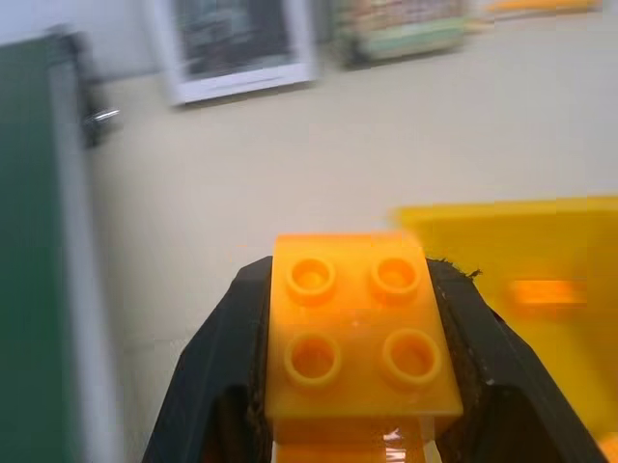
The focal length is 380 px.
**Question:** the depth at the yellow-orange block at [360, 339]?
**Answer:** Approximately 69 millimetres.

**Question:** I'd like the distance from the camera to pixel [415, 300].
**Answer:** Approximately 74 millimetres.

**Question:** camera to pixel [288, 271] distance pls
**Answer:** Approximately 76 millimetres.

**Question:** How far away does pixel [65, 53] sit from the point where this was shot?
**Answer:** Approximately 387 millimetres.

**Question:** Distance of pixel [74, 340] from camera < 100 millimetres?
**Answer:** No.

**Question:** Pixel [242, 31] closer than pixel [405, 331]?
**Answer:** No.

